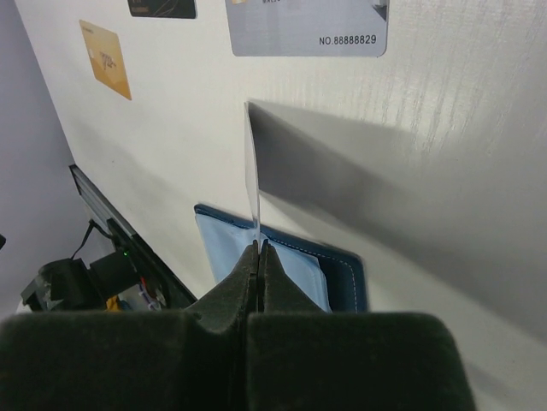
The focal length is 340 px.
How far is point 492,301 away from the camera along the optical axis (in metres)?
0.118

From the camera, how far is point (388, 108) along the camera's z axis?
11.9 cm

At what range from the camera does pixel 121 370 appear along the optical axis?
3.1cm

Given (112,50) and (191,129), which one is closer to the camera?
(191,129)

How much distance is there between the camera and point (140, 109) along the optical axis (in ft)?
0.942

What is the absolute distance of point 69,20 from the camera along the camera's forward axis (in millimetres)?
333

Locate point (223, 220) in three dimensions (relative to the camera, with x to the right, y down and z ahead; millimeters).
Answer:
(-37, 9, 238)

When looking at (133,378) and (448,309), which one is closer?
(133,378)

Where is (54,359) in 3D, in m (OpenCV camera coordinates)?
(-0.021, 0.014, 0.031)

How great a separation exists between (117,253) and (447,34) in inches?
21.03

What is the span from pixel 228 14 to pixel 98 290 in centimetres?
45.0

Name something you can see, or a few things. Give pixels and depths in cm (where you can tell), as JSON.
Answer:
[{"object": "card holder", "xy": [295, 270], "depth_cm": 18.7}, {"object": "pale card", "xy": [253, 171], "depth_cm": 18.4}, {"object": "black card", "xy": [162, 6]}, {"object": "grey card", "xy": [308, 26], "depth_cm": 13.0}]

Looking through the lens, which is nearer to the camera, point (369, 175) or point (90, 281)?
point (369, 175)

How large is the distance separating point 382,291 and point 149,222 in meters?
0.320

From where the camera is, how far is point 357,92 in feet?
0.412

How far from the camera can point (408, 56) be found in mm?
107

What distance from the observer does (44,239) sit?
2.345 ft

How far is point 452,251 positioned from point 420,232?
13 mm
